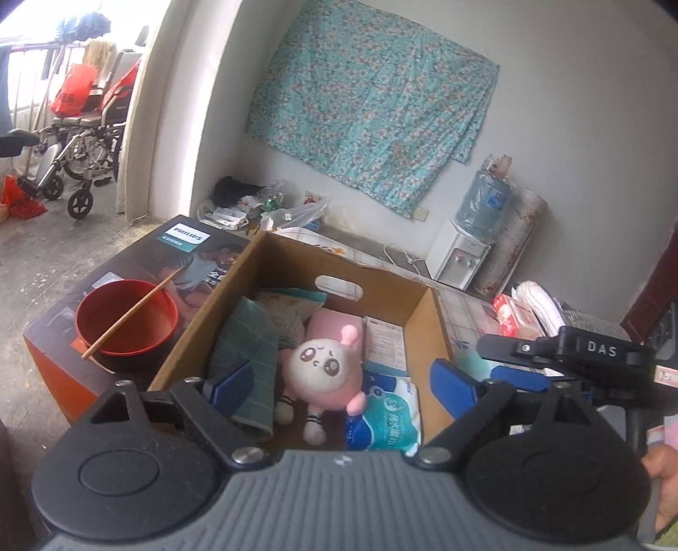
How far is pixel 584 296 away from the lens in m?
2.190

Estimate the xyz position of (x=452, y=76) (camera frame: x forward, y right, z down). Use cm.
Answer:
(153.2, 66.2, -130.4)

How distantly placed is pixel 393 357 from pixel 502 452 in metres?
0.437

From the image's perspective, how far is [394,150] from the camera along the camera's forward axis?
181.9cm

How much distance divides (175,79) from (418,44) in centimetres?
138.2

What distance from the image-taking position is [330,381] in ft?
1.151

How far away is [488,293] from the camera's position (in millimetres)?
2077

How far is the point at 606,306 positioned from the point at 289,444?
10.336 feet

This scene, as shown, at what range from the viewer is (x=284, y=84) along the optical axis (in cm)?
160.5

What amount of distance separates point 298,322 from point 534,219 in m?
1.962

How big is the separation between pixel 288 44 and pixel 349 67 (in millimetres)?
407

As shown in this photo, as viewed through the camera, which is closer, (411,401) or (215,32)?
(411,401)

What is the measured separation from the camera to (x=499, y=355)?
0.644ft

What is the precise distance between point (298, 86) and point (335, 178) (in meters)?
0.648

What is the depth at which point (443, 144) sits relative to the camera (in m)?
1.767

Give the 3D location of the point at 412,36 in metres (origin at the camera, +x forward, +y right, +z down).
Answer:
(1.419, 0.408, -1.528)

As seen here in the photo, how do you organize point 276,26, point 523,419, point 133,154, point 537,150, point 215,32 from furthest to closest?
point 537,150 → point 276,26 → point 133,154 → point 215,32 → point 523,419

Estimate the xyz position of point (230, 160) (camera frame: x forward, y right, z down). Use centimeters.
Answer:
(180.1, -71.9, -82.1)

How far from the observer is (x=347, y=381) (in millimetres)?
357

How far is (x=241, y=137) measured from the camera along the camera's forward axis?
179.7cm

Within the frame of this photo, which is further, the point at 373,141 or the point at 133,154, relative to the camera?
the point at 373,141

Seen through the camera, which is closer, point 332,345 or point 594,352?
point 594,352

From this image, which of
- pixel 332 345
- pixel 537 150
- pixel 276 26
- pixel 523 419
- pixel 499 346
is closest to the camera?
pixel 523 419
